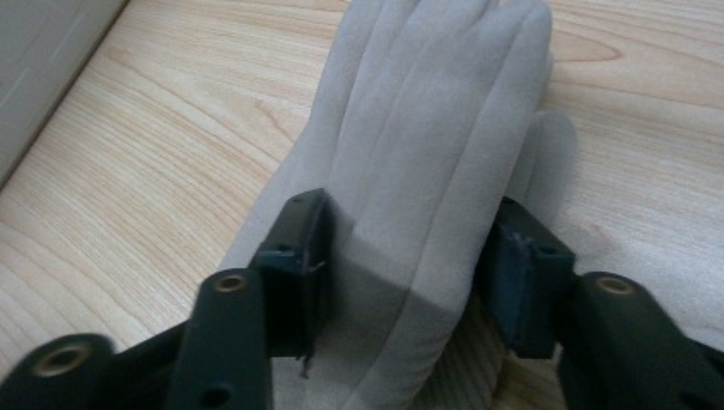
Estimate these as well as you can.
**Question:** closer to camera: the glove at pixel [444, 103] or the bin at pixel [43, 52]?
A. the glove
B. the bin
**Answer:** A. the glove

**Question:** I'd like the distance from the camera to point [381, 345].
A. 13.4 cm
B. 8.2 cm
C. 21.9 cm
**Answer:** B. 8.2 cm

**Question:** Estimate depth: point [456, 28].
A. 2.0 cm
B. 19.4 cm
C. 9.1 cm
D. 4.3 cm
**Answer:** C. 9.1 cm

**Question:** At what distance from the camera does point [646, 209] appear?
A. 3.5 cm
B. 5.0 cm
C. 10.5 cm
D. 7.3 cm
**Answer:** C. 10.5 cm

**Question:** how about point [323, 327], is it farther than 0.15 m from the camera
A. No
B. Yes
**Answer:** A. No

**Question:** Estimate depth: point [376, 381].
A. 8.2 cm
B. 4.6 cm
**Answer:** A. 8.2 cm

